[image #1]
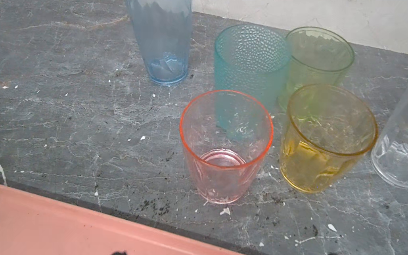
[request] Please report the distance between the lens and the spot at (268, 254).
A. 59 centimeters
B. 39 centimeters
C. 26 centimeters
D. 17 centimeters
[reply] C.
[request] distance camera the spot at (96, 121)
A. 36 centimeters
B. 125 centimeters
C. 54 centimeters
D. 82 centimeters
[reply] A.
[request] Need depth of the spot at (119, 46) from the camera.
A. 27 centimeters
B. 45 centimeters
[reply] B.
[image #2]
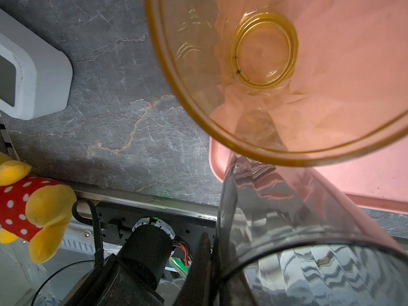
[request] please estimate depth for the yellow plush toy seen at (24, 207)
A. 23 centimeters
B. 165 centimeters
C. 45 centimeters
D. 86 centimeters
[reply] A.
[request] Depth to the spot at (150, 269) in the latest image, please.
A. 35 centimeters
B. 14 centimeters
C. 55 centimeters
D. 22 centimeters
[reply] D.
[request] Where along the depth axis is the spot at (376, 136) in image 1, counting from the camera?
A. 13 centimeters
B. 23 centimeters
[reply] B.
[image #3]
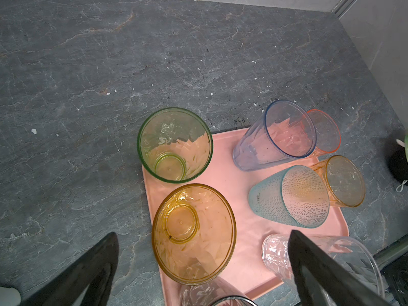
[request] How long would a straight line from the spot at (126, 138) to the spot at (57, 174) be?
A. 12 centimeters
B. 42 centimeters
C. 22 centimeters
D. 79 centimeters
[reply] A.
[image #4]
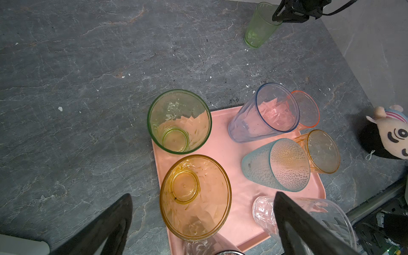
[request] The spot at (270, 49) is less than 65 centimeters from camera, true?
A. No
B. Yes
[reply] B.
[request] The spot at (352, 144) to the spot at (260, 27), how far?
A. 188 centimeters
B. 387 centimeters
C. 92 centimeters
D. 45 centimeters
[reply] D.
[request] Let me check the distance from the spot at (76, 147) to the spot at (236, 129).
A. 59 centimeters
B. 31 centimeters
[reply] B.
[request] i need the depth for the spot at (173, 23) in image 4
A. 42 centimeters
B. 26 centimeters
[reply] A.
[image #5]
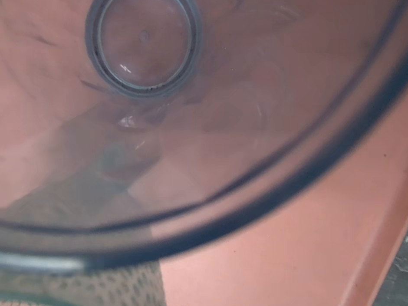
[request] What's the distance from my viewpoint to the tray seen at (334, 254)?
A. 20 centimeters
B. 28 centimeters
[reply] A.
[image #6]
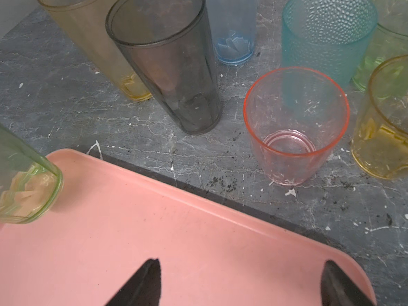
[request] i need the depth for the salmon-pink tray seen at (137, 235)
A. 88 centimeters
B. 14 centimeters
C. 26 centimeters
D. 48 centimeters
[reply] C.
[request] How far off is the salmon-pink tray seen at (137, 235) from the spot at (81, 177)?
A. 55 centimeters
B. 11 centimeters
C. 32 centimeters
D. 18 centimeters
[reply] B.
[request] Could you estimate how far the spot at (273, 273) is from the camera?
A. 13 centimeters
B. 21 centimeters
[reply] B.
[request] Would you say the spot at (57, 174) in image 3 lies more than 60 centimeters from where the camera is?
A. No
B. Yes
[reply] A.
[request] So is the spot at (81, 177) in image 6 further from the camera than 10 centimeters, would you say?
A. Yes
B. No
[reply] A.
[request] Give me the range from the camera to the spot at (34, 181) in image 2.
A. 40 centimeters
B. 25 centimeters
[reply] B.
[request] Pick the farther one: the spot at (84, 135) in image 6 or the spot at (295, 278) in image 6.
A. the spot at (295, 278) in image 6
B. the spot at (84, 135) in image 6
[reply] B.
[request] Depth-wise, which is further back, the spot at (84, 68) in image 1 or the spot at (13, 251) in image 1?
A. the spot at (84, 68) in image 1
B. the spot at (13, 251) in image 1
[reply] A.
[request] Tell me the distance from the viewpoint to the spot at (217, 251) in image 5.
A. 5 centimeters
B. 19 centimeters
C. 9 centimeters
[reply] B.
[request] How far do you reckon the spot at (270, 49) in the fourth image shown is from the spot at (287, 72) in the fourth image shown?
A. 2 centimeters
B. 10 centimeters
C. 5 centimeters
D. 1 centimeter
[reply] B.
